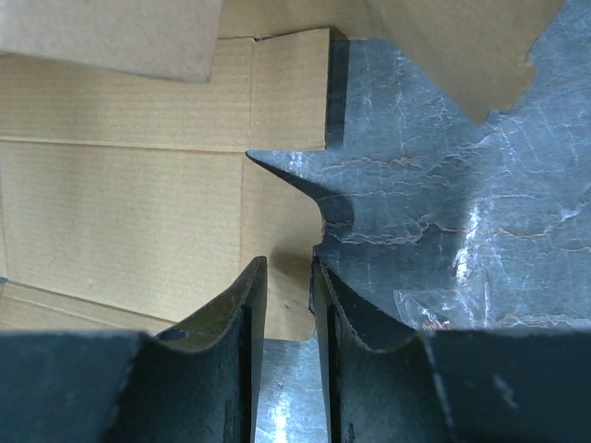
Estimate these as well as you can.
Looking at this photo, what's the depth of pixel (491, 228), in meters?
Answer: Approx. 0.134 meters
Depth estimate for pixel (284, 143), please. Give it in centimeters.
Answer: Approx. 15.6 centimeters
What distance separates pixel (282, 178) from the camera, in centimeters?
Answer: Approx. 15.9 centimeters
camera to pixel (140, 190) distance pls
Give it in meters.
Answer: Approx. 0.186 meters
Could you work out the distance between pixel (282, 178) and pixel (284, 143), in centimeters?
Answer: Approx. 1.5 centimeters
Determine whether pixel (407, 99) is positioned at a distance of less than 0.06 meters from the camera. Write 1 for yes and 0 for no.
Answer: 0
